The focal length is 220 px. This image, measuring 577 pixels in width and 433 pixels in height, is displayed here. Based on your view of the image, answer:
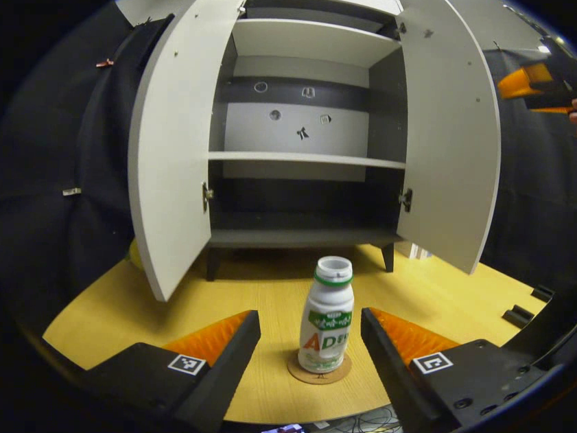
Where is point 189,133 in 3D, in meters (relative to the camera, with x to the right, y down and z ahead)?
(-0.163, -0.149, 0.306)

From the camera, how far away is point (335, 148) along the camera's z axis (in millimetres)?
716

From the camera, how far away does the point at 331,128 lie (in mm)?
692

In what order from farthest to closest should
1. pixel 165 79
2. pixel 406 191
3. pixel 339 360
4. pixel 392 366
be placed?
pixel 406 191 > pixel 339 360 > pixel 165 79 > pixel 392 366

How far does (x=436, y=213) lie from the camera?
0.36m

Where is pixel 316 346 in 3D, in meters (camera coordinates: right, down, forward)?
(0.030, 0.182, 0.223)

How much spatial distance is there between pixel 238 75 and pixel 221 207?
1.690 feet

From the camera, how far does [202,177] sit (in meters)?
0.40

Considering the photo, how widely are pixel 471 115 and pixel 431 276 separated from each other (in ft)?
1.60

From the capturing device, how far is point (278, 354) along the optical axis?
11.88 inches

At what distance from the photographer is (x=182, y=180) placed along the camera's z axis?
12.09 inches

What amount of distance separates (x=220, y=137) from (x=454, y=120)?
591 mm

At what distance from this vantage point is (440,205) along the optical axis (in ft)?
1.16

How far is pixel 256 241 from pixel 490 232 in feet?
3.25

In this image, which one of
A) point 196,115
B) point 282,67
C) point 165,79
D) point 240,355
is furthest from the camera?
point 282,67

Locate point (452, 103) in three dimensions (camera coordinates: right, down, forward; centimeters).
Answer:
(30.1, -24.0, 27.1)

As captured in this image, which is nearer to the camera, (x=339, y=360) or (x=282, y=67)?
(x=339, y=360)

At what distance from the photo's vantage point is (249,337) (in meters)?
0.12

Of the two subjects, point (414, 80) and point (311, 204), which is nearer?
point (414, 80)

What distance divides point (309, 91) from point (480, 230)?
692mm

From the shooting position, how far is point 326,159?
0.44 metres

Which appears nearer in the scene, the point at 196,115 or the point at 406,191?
the point at 196,115

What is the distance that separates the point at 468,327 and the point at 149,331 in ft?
2.12
